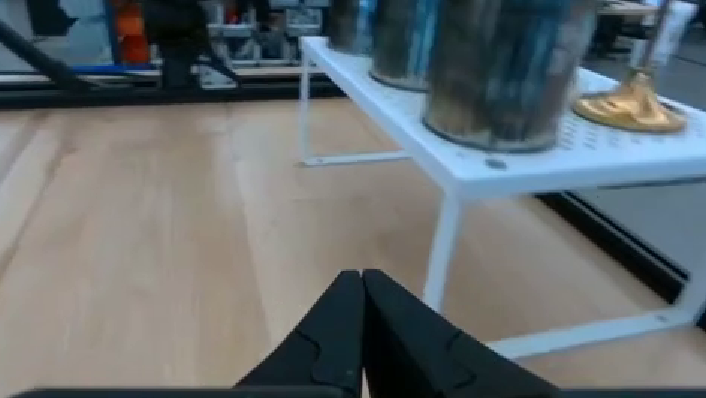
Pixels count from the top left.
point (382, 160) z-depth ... 57.3 centimeters.
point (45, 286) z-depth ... 33.7 centimeters.
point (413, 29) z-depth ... 33.8 centimeters.
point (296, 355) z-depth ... 6.6 centimeters.
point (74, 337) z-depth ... 29.8 centimeters.
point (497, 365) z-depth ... 6.5 centimeters.
